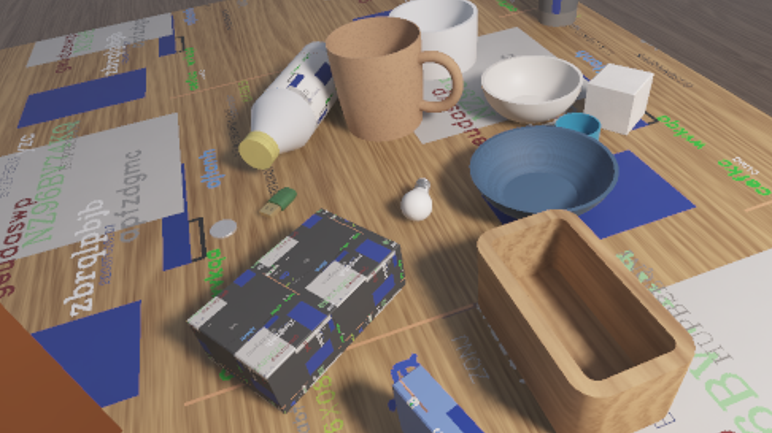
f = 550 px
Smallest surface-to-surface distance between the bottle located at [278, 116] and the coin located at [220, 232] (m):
0.054 meters
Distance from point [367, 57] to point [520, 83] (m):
0.148 meters
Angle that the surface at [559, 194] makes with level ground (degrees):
0°
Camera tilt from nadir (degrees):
49°
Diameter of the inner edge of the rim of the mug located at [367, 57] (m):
0.080 meters
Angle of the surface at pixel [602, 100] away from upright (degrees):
0°
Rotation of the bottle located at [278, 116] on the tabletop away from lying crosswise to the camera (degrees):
72°
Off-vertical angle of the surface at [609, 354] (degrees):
90°
